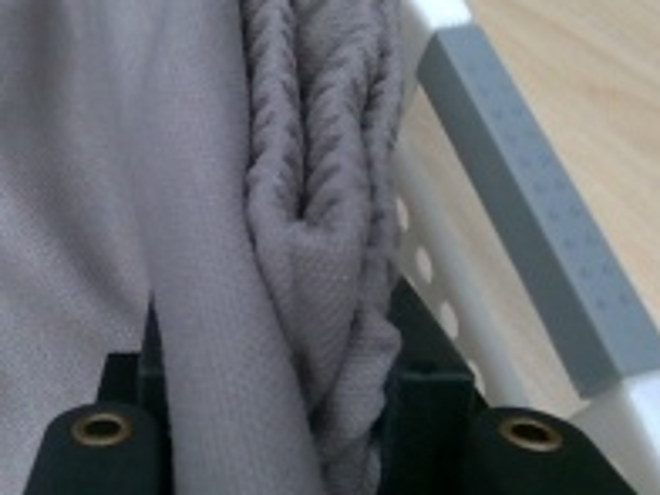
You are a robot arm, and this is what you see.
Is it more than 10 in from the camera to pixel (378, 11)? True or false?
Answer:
False
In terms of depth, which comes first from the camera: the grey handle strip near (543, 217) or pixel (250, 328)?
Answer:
Pixel (250, 328)
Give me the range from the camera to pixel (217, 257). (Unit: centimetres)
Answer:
7.8 cm
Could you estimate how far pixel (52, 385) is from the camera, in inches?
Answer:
6.5 in
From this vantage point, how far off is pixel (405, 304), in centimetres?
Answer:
9.5 cm
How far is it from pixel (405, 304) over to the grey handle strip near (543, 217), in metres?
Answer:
0.053 m
